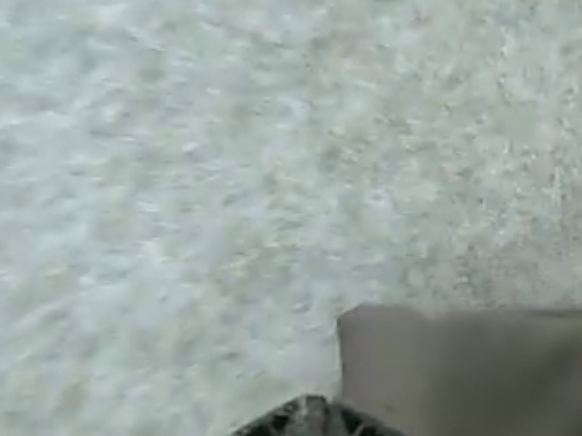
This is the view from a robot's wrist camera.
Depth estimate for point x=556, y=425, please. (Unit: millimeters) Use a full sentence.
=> The estimated depth of point x=556, y=425 from the camera is 196 millimeters.
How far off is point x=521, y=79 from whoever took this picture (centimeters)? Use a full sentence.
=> Seen from the camera, point x=521, y=79 lies at a depth of 22.5 centimeters.
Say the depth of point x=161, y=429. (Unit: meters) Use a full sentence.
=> Measured from the camera, point x=161, y=429 is 0.203 meters away.
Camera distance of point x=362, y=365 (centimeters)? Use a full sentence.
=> Point x=362, y=365 lies at roughly 20.3 centimeters from the camera.
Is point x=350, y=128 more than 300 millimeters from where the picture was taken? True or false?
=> false
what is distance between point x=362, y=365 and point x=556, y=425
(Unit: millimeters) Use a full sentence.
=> Point x=362, y=365 and point x=556, y=425 sit about 49 millimeters from each other.
